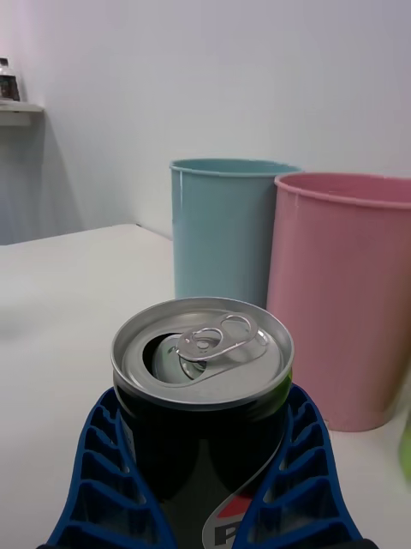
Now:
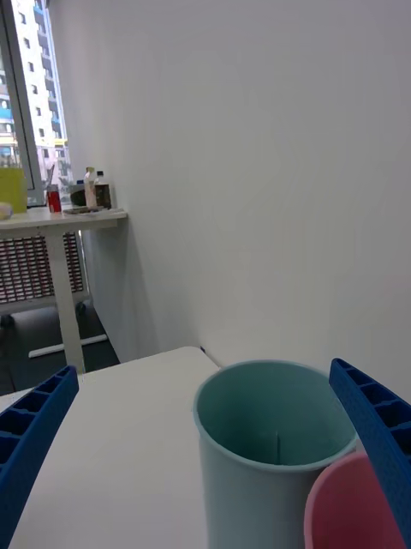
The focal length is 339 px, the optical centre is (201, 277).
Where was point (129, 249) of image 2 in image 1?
[47, 149]
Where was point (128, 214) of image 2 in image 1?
[45, 109]
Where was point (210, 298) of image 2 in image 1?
[147, 168]
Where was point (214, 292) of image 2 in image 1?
[152, 159]
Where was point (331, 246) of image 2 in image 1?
[269, 70]
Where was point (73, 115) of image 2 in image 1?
out of view
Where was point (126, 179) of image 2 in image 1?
[40, 64]
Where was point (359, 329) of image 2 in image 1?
[290, 140]
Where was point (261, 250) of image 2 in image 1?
[202, 97]
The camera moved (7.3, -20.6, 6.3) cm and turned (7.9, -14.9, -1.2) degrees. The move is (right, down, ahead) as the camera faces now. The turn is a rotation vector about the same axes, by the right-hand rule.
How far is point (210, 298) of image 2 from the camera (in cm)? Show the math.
Match in image 1: (147, 168)
Lens distortion: small
Corrected for the turn = (147, 168) rotated by (-7.9, 14.9, 1.2) degrees = (238, 218)
Disparity in y = 218 - 298 = -80 px
Pixels from centre = 218 - 277 = -59 px
Depth = (focal length * move down - pixels from centre * move ahead) / disparity = (339 * (-20.6) - (-59) * 6.3) / (-80) = (-6983.4 - (-371.7)) / (-80) = -6611.7 / (-80) = 82.6 cm
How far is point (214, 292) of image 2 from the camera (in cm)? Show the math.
Match in image 1: (152, 159)
Lens distortion: small
Corrected for the turn = (152, 159) rotated by (-7.9, 14.9, 1.2) degrees = (243, 210)
Disparity in y = 210 - 292 = -82 px
Pixels from centre = 210 - 277 = -67 px
Depth = (focal length * move down - pixels from centre * move ahead) / disparity = (339 * (-20.6) - (-67) * 6.3) / (-82) = (-6983.4 - (-422.1)) / (-82) = -6561.3 / (-82) = 80.0 cm
